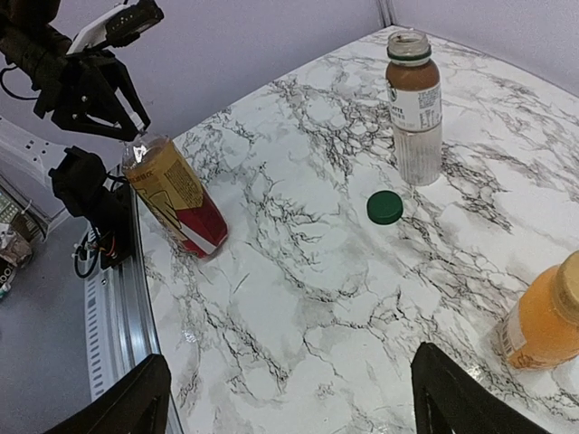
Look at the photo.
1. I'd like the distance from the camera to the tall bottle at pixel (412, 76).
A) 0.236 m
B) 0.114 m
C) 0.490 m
A
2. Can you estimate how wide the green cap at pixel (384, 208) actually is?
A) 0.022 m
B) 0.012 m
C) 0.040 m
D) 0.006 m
C
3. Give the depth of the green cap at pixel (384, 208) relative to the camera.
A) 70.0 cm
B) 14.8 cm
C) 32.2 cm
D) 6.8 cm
C
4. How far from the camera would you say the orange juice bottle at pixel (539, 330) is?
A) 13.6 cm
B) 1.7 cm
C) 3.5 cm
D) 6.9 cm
A
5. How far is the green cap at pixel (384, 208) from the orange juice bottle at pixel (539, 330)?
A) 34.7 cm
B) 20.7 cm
B
